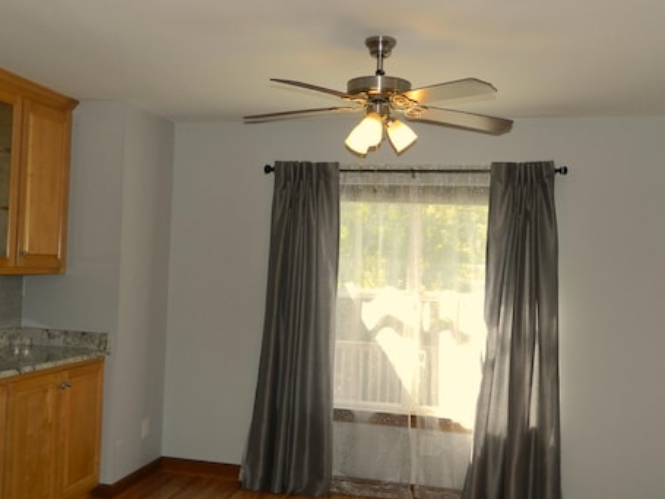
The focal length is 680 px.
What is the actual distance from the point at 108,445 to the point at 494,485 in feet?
7.78

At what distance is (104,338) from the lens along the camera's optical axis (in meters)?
4.18

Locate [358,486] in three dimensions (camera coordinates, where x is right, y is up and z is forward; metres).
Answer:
(0.17, -1.54, 4.41)

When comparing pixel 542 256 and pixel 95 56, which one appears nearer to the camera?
pixel 95 56

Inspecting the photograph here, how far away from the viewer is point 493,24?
272 cm

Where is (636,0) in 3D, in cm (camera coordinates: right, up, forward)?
(107, 87, 245)

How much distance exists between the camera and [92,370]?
4058 mm

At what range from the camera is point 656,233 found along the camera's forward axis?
416 centimetres

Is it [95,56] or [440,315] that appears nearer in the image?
[95,56]

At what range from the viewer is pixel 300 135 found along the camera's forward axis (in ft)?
15.2

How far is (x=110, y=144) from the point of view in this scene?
4.22 m

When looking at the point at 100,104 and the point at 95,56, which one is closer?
the point at 95,56

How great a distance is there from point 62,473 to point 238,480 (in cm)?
123

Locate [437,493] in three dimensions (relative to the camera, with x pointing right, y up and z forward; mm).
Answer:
(667, -1550, 4322)

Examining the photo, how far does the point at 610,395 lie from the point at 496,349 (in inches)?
29.5

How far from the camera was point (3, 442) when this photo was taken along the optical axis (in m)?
3.30

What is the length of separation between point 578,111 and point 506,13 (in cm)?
175

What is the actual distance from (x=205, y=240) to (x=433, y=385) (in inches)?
72.0

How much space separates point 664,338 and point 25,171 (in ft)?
12.6

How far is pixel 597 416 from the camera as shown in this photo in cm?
418

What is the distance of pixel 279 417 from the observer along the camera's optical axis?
14.5 feet
